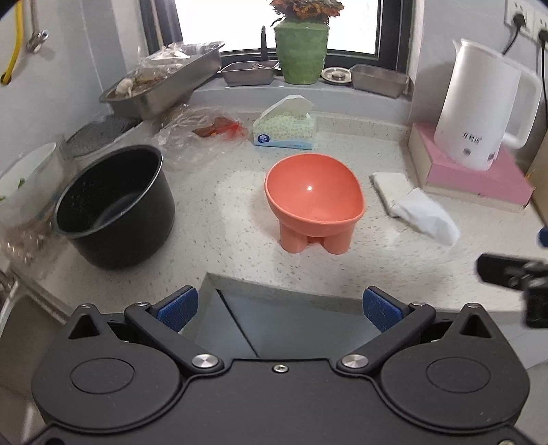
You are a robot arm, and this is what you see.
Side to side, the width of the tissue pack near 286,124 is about 4.8 inches.
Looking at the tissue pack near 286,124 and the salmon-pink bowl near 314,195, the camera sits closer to the salmon-pink bowl.
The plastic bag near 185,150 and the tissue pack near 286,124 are 8.4 inches apart.
